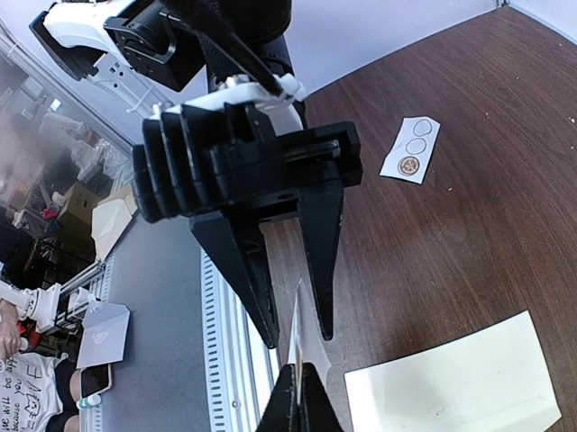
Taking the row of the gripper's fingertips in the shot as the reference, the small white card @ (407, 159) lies above it.
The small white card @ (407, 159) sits 38.9cm from the gripper's fingertips.
